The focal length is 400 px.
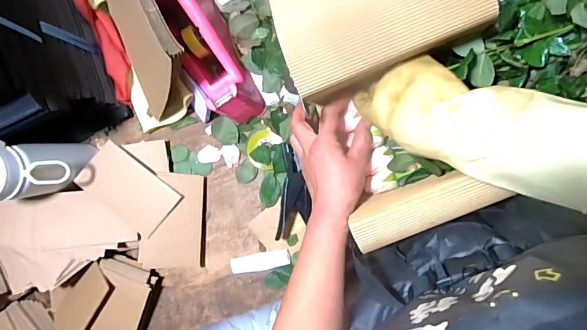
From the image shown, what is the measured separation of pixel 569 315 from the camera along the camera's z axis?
0.704ft

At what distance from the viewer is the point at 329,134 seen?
0.474m

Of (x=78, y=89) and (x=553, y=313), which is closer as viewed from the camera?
(x=553, y=313)

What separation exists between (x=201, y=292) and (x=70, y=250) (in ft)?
0.674

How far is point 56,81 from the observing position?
524 millimetres

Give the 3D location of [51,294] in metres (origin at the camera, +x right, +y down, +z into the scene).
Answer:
(-0.404, 0.216, 0.700)

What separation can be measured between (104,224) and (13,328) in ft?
0.846

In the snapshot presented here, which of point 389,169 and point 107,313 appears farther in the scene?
point 107,313

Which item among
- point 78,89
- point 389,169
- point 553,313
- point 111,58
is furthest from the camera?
point 111,58

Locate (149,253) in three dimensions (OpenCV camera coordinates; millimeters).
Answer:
(-221, 136, 633)

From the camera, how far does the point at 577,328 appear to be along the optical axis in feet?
0.675

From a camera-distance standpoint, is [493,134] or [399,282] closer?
[493,134]

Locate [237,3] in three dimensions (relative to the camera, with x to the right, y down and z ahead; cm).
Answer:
(-8.4, -24.5, 60.2)

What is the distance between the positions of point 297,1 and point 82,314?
22.87 inches

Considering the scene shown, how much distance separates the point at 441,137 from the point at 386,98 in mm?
76

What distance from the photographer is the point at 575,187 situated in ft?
1.087

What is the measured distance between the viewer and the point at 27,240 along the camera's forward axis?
60.1cm

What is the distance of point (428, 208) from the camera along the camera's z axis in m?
0.421

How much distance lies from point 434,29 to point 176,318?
1.924 ft

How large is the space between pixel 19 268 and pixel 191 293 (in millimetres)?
265

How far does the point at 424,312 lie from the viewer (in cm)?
28.6

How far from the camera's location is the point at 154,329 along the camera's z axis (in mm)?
685

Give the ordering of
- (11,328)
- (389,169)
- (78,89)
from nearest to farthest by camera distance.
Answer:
1. (389,169)
2. (78,89)
3. (11,328)
